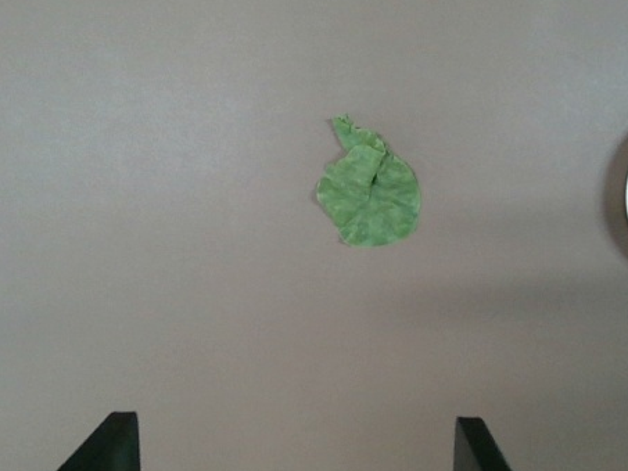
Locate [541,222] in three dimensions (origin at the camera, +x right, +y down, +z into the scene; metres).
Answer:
(0.252, -0.015, 0.587)

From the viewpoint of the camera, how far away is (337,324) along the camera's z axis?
60.8 cm

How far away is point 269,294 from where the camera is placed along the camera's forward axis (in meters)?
0.61

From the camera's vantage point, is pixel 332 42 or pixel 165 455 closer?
pixel 332 42

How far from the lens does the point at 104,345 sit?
24.37 inches

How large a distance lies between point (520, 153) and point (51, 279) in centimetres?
54.0

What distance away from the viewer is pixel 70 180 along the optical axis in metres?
0.60

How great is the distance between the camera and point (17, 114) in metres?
0.59

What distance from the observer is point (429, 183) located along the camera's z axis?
0.59 metres

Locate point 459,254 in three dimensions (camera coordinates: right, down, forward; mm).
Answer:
(162, 21, 594)

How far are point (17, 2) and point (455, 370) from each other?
2.052ft

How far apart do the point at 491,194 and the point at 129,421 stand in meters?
0.51

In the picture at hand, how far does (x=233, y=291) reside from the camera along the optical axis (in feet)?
1.99

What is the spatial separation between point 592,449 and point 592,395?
6.7cm

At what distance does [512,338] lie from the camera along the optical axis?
0.60 meters

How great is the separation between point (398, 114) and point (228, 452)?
43.4 cm

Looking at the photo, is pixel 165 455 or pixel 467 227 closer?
pixel 467 227

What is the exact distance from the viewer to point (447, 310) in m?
0.60

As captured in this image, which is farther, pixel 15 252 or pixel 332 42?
pixel 15 252

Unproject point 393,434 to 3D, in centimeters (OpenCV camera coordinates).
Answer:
(9.2, 23.2, 62.0)

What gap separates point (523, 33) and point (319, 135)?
9.54 inches
